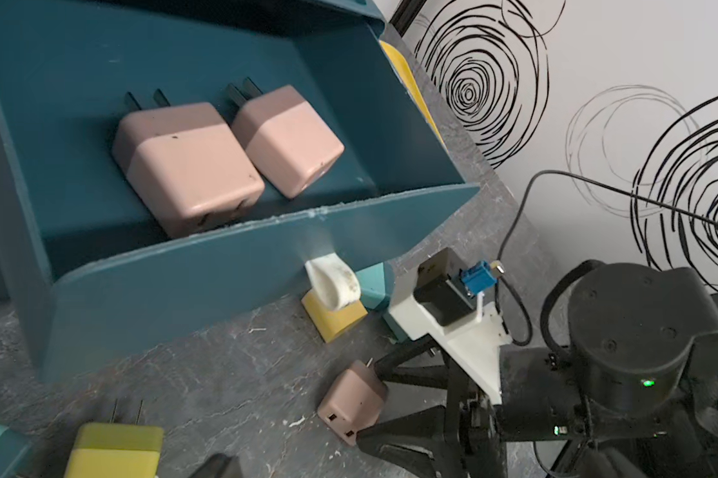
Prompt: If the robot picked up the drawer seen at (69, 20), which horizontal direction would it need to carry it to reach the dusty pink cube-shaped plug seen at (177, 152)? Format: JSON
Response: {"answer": "right"}

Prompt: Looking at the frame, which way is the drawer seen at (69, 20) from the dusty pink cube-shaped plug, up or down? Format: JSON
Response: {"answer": "up"}

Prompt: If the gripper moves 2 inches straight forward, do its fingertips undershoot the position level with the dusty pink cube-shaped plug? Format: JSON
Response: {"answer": true}

